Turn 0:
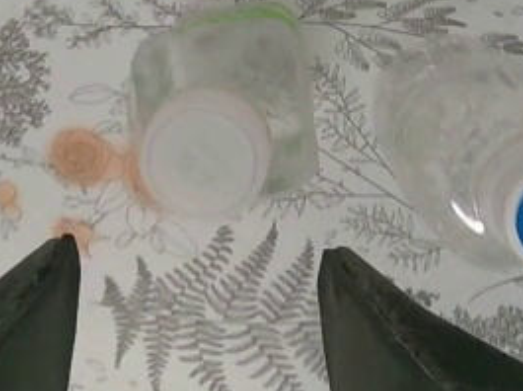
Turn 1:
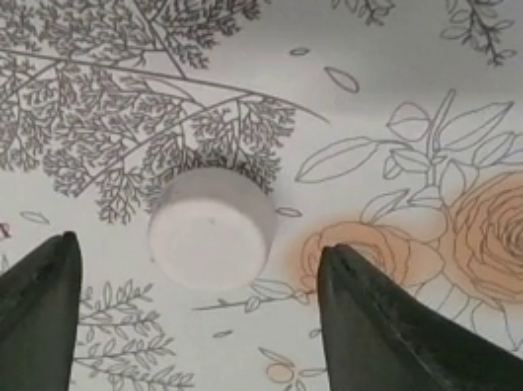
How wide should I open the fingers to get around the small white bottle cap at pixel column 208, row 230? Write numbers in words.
Twenty-nine millimetres
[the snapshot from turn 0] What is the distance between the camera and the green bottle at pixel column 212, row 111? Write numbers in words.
One hundred eighty-nine millimetres
